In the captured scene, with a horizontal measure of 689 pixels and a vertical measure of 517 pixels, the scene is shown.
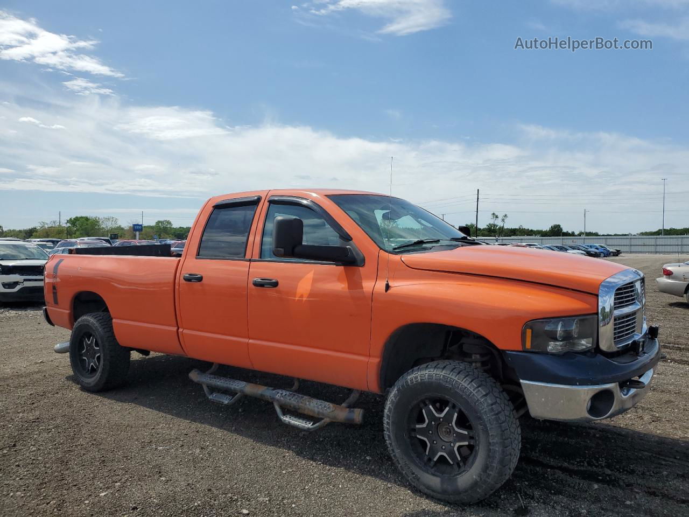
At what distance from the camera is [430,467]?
340cm

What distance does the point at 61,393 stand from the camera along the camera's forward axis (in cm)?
565

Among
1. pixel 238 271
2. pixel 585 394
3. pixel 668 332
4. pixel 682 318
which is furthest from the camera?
pixel 682 318

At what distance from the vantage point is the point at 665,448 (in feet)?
13.2

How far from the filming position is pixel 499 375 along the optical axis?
11.8 feet

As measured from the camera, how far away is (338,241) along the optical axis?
400cm

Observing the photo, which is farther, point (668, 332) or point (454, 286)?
point (668, 332)

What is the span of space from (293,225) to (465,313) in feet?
4.19

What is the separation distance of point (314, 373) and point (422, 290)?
3.64 feet

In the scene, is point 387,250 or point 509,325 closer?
point 509,325

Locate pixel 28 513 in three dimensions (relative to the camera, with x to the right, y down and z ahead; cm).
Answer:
(-195, 157, 328)

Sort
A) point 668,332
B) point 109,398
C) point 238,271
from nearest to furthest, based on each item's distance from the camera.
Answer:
point 238,271, point 109,398, point 668,332

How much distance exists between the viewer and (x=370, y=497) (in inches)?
134

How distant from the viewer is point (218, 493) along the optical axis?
3480 millimetres

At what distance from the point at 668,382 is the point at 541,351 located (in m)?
3.61

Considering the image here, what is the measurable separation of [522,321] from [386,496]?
1.43 metres

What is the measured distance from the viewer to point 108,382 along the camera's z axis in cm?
556

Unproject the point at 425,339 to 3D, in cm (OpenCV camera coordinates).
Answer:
(58, 57, 381)

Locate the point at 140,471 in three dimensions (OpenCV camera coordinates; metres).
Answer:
(-1.45, 1.52, 3.80)

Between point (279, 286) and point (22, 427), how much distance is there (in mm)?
2698

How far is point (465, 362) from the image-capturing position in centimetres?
354

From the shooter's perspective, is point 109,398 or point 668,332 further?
point 668,332

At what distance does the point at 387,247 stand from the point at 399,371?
89cm
